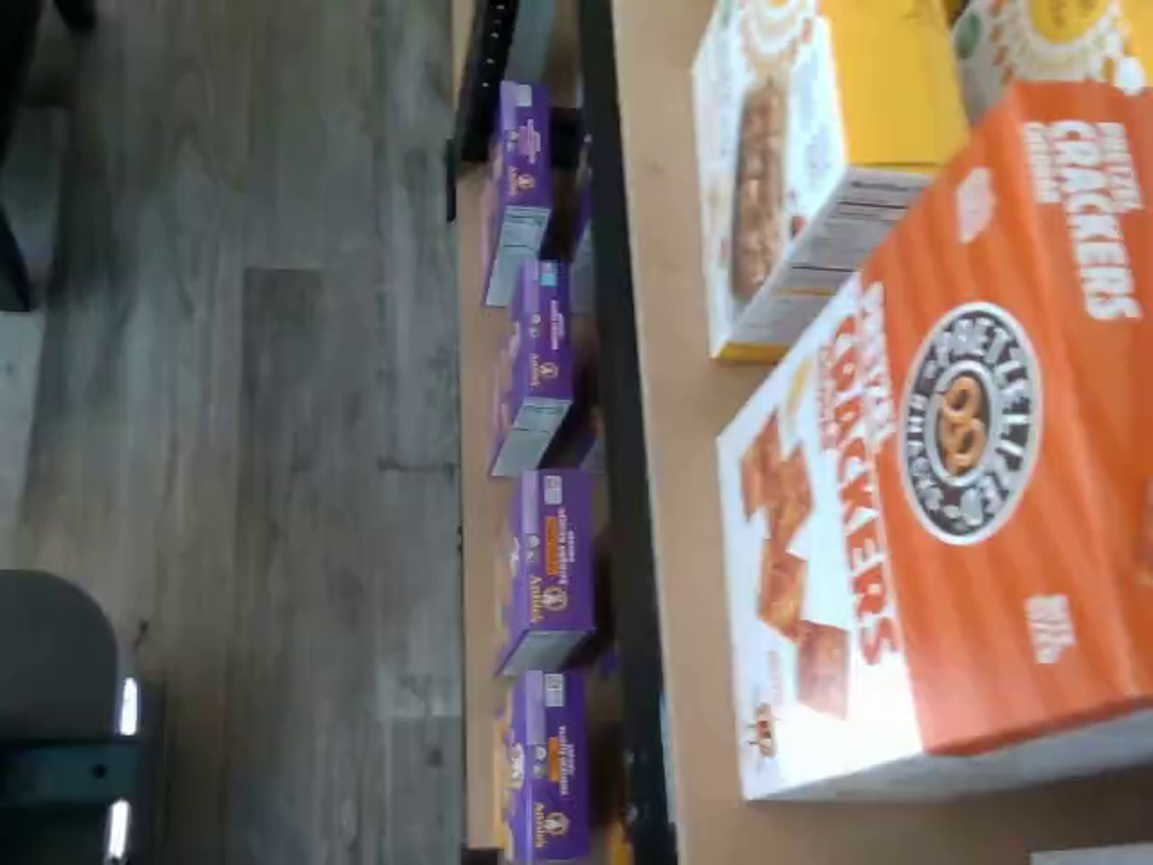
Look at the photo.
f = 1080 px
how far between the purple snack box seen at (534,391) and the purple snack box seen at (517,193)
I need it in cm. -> 20.0 cm
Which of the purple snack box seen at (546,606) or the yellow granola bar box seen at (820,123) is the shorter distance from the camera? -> the yellow granola bar box
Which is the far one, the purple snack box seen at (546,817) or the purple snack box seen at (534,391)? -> the purple snack box seen at (534,391)
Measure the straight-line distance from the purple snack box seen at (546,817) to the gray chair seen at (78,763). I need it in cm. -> 31.9 cm
